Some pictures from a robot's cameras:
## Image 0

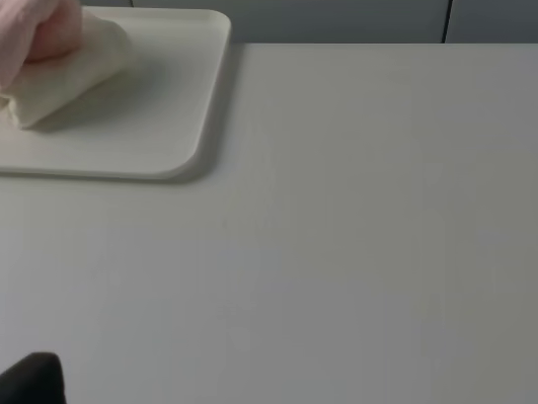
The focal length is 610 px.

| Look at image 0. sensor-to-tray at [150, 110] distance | 23.1 in |
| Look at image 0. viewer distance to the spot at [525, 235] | 18.1 in |
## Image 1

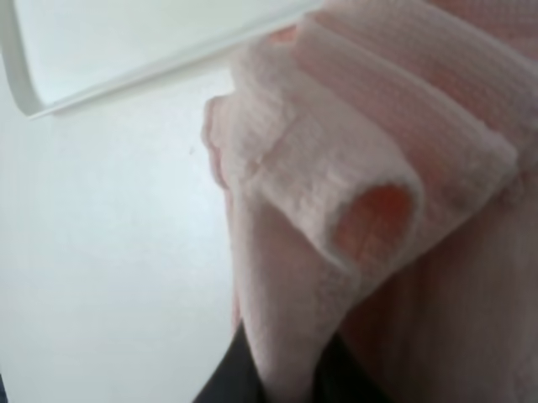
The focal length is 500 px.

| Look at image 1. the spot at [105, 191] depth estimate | 12.5 in |
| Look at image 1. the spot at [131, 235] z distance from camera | 11.9 in |
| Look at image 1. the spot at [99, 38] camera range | 10.9 in |
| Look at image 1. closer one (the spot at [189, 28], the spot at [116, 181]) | the spot at [189, 28] |
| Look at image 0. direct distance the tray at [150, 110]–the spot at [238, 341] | 10.6 in |
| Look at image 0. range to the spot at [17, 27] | 20.9 in |
